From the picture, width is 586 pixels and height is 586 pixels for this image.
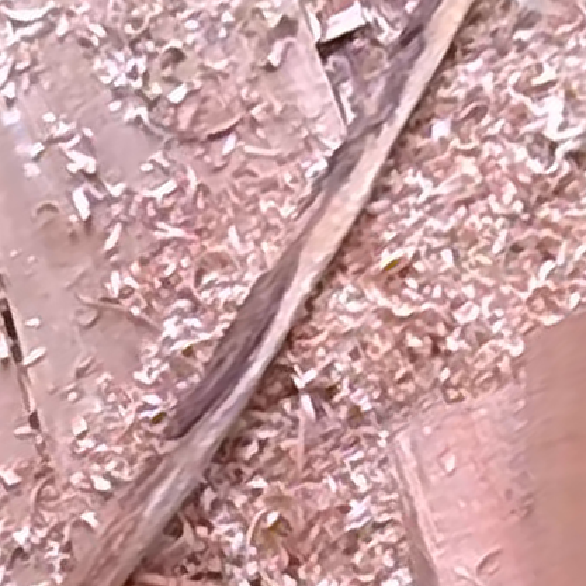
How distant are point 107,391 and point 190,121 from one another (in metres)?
0.136

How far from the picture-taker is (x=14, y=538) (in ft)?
1.524

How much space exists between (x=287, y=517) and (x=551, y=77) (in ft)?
0.809

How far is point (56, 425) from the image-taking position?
0.482 metres

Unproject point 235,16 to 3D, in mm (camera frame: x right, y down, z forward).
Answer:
(-28, -135, 544)

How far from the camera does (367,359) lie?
19.09 inches

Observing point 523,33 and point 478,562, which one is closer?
point 478,562

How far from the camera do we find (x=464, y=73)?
21.14 inches

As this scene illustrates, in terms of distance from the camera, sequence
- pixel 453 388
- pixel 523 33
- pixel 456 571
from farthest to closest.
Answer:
pixel 523 33 > pixel 453 388 > pixel 456 571

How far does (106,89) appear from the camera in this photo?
1.746ft

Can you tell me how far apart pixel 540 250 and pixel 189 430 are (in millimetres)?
182

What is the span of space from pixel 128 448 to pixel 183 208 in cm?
11.6

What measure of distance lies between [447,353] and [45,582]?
201mm

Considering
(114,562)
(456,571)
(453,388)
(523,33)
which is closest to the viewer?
(456,571)

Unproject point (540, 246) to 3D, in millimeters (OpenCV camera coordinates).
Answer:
(114, -21, 510)

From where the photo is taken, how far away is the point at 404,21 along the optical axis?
0.548 metres

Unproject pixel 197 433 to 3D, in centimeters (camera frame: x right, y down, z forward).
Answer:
(-4.0, 6.0, 46.2)

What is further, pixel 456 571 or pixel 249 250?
pixel 249 250

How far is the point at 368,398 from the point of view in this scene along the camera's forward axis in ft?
1.583

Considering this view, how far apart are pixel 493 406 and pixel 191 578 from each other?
20.1cm

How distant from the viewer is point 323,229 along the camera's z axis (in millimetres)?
495

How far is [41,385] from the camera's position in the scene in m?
0.487

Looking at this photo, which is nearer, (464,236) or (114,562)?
(114,562)
